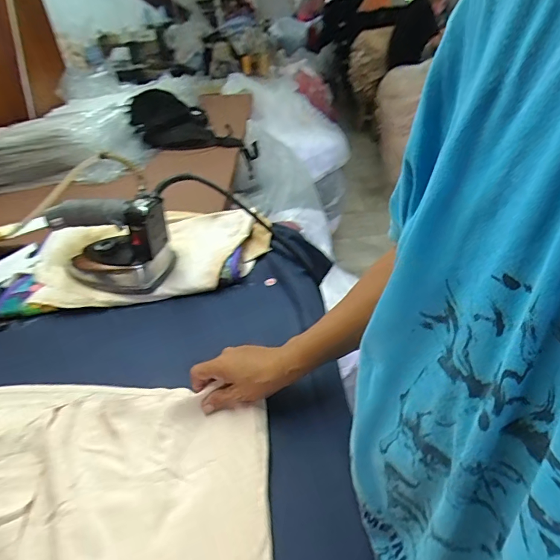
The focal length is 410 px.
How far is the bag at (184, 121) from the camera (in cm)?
125.7
